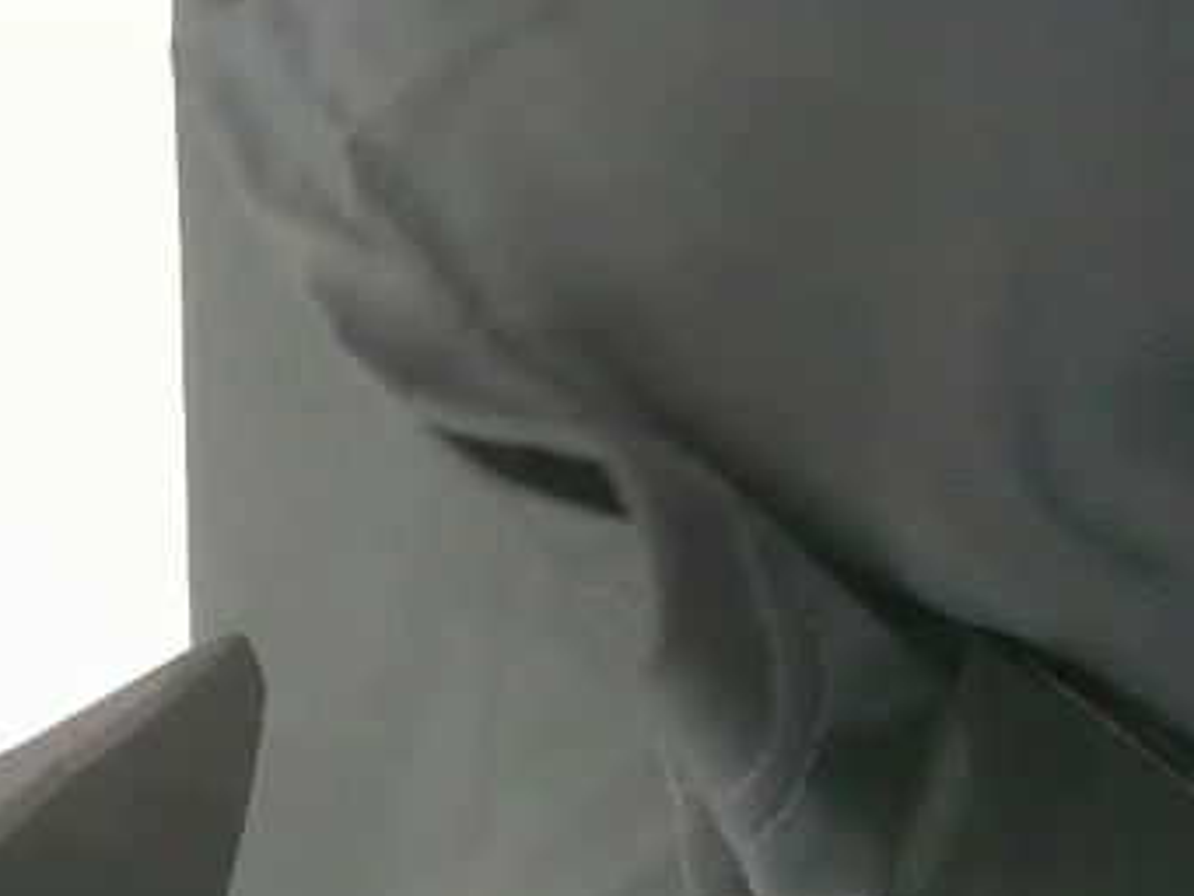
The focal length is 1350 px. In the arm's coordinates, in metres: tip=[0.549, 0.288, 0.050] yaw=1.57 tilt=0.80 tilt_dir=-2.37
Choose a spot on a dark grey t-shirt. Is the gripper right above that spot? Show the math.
Dark grey t-shirt: pixel (1066, 113)
Spot straight below the gripper: (665, 616)
Gap right in the image ≈ 0.034 m
Gap up in the image ≈ 0.057 m
Image right, in the arm's axes = (cos(yaw), sin(yaw)) = (cos(1.57), sin(1.57)) = (0.001, 1.000)
Image up, in the arm's axes = (-sin(yaw), cos(yaw)) = (-1.000, 0.001)
Move = gap right · image right + gap up · image up = 0.034 · (0.001, 1.000) + 0.057 · (-1.000, 0.001) = (-0.057, 0.034) m
Target = tip + move = (0.549, 0.288) + (-0.057, 0.034) = (0.492, 0.322) m
Distance to move = √((-0.057)² + 0.034²) = 0.066 m
Lined up (within 0.02 m)? 0.066 ≥ 0.02, so no
